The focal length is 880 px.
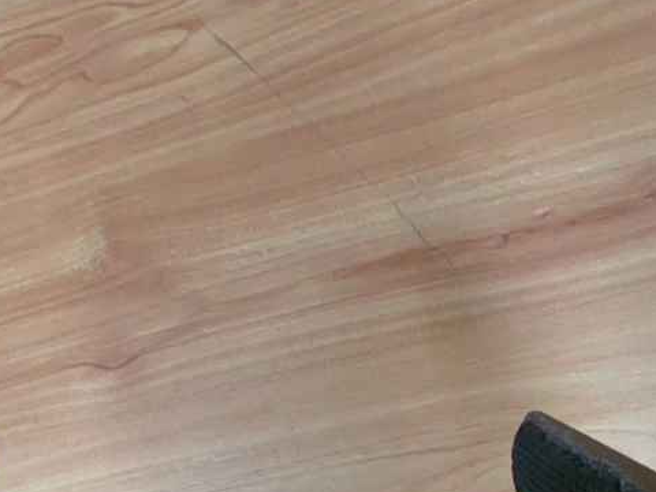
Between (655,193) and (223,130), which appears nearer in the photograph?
(655,193)

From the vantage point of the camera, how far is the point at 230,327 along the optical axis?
0.317 meters

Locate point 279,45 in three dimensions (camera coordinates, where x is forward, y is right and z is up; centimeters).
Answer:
(32.7, -1.8, 7.2)

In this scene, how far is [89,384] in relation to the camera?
324mm

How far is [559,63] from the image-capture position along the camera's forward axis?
0.310m

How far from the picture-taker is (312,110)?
32.2 centimetres

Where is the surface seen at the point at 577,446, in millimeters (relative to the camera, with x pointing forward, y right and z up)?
(126, 35, -29)

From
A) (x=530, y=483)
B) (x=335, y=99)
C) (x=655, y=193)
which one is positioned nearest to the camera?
(x=530, y=483)

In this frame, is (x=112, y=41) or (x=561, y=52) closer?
(x=561, y=52)

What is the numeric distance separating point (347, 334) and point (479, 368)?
46 millimetres

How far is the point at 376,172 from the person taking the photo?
0.315 metres

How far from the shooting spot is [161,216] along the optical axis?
327 millimetres

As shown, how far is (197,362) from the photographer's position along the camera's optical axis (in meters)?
0.318

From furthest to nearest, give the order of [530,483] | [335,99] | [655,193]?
[335,99] → [655,193] → [530,483]

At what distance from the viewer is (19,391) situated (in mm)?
328

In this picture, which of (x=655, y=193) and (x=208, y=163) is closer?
(x=655, y=193)

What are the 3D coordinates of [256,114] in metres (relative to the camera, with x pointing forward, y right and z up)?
(0.325, -0.027, 0.047)

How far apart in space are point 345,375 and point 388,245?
0.048 m

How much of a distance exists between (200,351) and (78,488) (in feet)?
0.232

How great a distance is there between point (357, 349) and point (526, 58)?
0.115 meters

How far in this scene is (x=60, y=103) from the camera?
339 millimetres

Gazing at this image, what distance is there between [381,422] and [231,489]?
0.196ft
